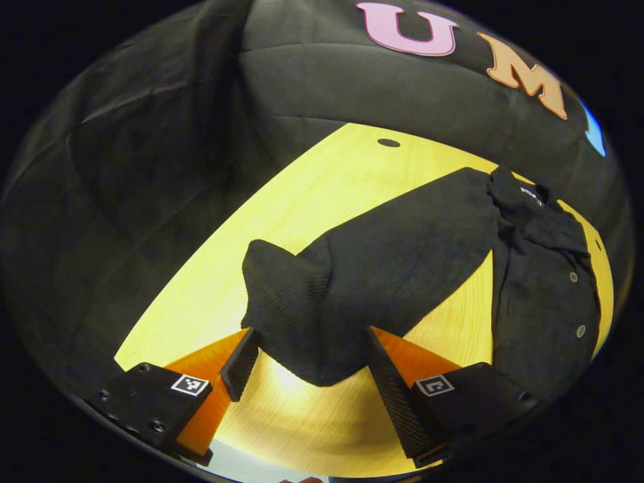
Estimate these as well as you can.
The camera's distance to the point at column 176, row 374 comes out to 0.060 m.
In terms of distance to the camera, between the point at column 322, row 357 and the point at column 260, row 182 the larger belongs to the point at column 260, row 182.
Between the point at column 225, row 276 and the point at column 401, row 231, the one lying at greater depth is the point at column 401, row 231.
